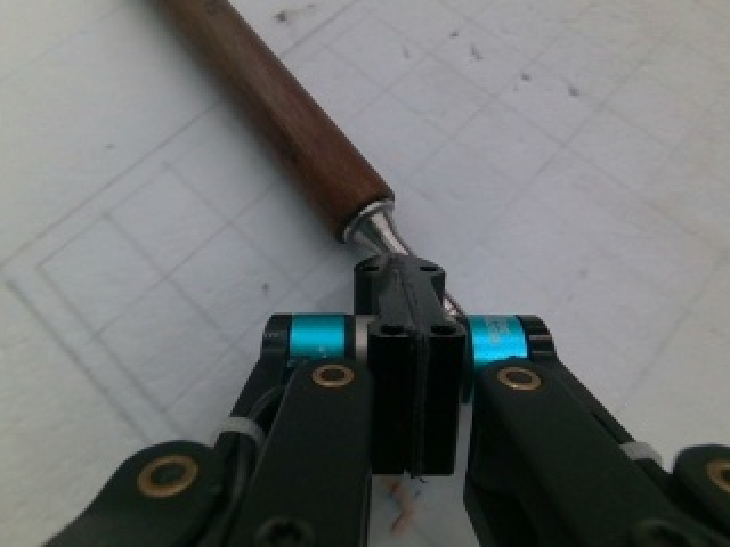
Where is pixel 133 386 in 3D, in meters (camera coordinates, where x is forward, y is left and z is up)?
(0.103, 0.049, -0.024)

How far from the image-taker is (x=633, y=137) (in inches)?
5.44

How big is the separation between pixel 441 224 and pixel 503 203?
17 millimetres

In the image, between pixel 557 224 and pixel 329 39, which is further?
pixel 329 39

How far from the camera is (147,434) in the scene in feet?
0.327

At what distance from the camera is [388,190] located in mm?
106

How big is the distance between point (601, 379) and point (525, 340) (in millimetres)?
47

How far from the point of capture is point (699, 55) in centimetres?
15.2

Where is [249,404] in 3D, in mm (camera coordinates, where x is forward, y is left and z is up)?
(69, 16, -18)

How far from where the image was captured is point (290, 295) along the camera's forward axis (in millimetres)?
114

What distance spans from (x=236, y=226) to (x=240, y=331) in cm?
2.7

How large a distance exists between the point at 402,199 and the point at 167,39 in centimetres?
8.6

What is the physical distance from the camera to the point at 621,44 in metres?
0.152

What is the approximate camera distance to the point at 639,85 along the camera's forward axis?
14.6 cm

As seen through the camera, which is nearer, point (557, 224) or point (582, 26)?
point (557, 224)

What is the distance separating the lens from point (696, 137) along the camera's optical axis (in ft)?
0.458

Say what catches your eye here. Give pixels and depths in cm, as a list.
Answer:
- handle [274, 112]: 11.9 cm

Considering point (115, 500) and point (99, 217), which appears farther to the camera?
point (99, 217)
